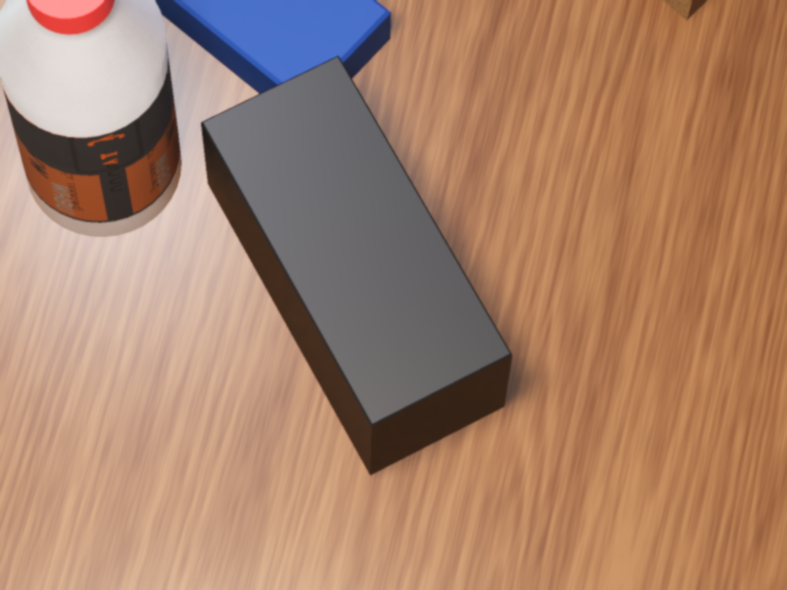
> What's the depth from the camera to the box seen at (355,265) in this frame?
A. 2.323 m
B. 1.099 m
B
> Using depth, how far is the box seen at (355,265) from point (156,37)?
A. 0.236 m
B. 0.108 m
B
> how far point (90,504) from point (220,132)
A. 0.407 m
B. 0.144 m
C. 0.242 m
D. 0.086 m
B
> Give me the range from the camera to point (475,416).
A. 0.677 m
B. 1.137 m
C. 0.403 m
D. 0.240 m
B
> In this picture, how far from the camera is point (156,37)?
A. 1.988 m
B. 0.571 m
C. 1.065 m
C
